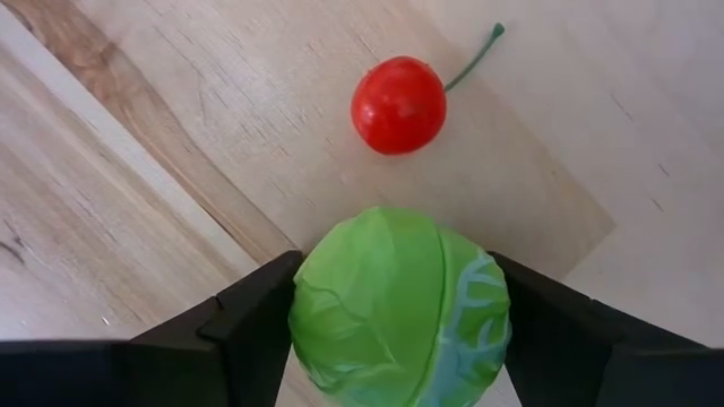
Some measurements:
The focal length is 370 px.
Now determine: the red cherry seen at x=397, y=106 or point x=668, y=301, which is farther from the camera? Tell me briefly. Point x=668, y=301, by depth.
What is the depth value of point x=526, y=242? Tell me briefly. Estimated at 11.4cm.
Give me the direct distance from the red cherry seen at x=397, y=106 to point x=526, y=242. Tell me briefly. They're about 6.1cm apart.
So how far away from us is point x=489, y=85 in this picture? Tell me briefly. Its depth is about 11.2cm.
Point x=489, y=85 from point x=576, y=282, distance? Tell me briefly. About 6.8cm.
